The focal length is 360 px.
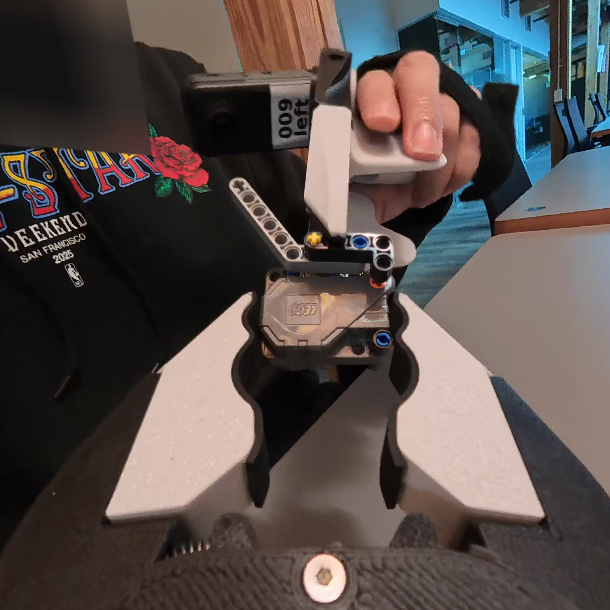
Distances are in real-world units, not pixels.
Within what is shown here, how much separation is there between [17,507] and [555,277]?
0.55 metres

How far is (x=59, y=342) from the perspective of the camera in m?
0.23

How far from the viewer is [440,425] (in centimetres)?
7.4

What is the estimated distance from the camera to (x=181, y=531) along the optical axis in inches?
2.41

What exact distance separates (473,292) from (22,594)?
0.49m

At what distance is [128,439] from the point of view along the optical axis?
0.243 feet

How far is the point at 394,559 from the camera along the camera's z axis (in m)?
0.05

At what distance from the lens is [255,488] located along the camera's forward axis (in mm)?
74

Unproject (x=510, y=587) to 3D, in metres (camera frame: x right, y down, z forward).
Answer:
(0.028, 0.039, 0.045)

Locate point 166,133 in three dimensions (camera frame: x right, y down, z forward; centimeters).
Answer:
(-11.5, -14.0, 31.9)

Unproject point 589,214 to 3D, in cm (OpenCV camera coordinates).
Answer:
(48.5, -14.9, 59.7)

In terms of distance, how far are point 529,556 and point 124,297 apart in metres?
0.27

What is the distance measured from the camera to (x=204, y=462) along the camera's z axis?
6.9 centimetres

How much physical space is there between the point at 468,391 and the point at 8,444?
250 millimetres

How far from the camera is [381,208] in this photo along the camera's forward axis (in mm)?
225

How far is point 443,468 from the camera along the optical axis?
0.214 feet
